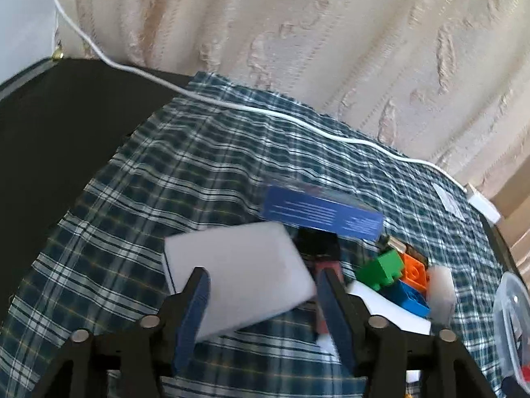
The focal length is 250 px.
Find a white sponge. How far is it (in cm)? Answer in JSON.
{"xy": [237, 266], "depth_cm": 14.1}
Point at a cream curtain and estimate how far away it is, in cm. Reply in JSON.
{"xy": [307, 25], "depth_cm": 29.5}
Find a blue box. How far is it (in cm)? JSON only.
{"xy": [323, 213], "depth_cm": 18.1}
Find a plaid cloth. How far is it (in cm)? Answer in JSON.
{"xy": [201, 189], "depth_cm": 21.6}
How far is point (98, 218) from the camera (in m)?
0.158
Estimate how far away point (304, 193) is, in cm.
17.6
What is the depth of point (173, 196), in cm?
19.8
